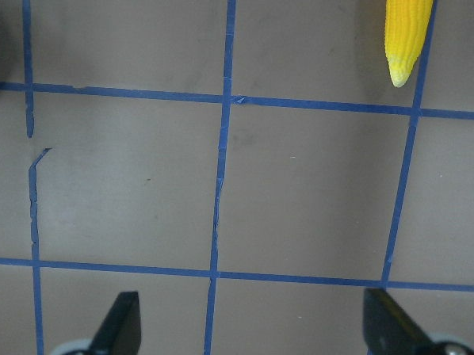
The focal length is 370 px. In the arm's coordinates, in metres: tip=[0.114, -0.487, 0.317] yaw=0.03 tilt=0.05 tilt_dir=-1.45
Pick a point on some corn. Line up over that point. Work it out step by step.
Corn: at (408, 23)
Spot straight below the gripper: (232, 174)
Error right in the image ≈ 0.190 m
Error up in the image ≈ 0.166 m
Image right, in the arm's axes = (cos(yaw), sin(yaw)) = (cos(0.03), sin(0.03)) = (1.000, 0.030)
Image up, in the arm's axes = (-sin(yaw), cos(yaw)) = (-0.030, 1.000)
Move = error right × image right + error up × image up = 0.190 × (1.000, 0.030) + 0.166 × (-0.030, 1.000) = (0.185, 0.172) m
New position = tip + move = (0.114, -0.487) + (0.185, 0.172) = (0.299, -0.315) m
Length of the move = √(0.185² + 0.172²) = 0.253 m
Lined up before moving (within 0.02 m)? 0.253 ≥ 0.02, so no
